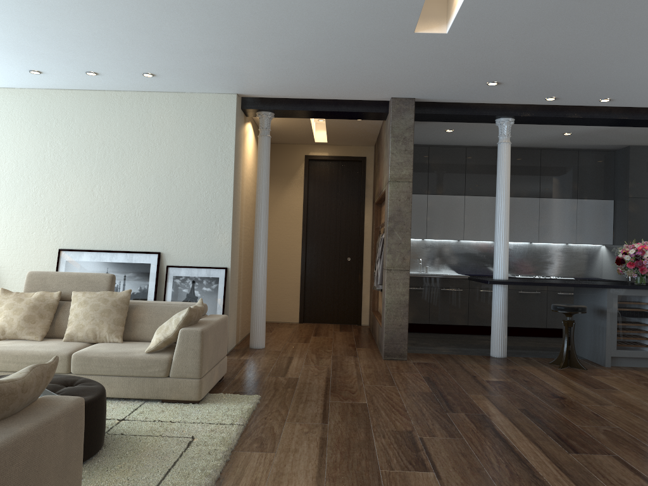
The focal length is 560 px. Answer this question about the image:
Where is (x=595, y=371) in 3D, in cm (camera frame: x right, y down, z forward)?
(294, 140, 608)

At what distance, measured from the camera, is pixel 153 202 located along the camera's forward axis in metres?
6.48

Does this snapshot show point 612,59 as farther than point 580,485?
Yes

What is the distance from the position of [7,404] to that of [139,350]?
8.27 feet

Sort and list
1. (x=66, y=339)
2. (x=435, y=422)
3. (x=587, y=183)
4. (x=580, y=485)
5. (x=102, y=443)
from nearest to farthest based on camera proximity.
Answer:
(x=580, y=485) < (x=102, y=443) < (x=435, y=422) < (x=66, y=339) < (x=587, y=183)

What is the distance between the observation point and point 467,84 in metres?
5.85

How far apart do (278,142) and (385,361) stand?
447 cm

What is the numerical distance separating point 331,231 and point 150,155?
373 cm

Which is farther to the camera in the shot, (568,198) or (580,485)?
(568,198)

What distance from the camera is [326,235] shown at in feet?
31.0

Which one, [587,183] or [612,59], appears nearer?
[612,59]

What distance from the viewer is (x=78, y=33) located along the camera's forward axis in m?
4.80

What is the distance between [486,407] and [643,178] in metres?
5.93

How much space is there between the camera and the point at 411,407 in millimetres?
4423

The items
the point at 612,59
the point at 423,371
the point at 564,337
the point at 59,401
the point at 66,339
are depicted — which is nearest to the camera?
the point at 59,401

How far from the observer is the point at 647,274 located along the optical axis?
6580 millimetres

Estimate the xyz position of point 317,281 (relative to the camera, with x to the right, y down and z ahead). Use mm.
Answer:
(-101, 643, 9431)

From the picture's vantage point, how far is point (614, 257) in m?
8.96

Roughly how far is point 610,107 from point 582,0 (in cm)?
320

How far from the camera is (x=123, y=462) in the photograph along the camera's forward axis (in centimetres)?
305

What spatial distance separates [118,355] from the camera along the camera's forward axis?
14.0 ft

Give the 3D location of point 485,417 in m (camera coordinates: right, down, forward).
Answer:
(1.20, 1.31, 4.19)

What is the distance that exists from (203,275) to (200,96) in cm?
207
